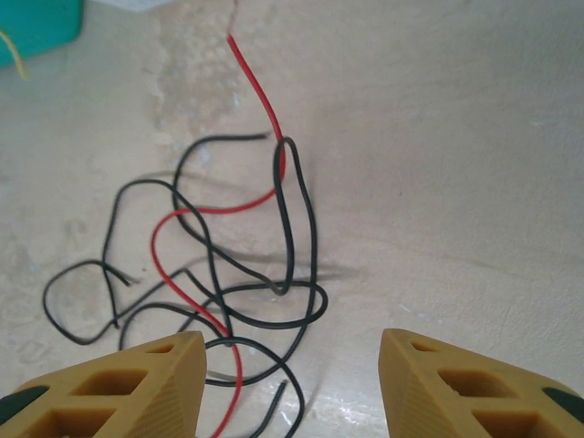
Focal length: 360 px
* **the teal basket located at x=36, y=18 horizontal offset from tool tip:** 20.6 cm to the left
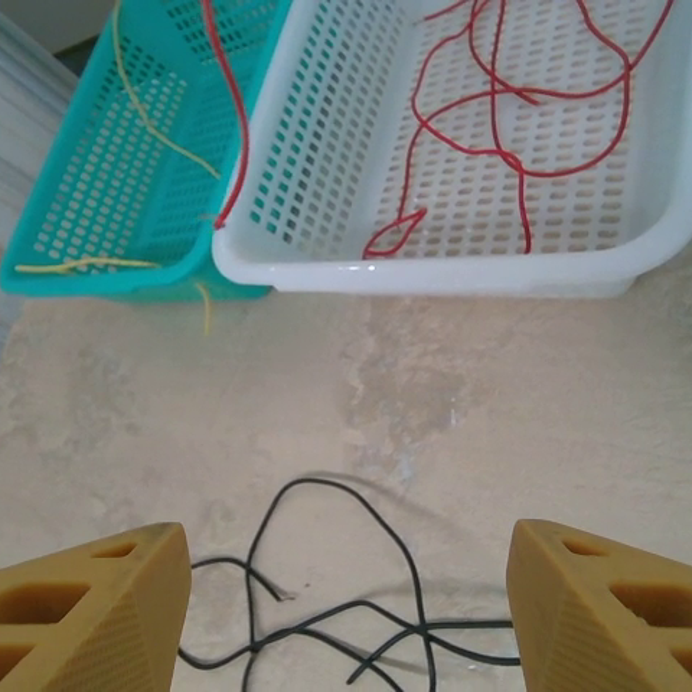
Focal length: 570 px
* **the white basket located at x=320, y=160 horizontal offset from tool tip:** 2.2 cm to the left
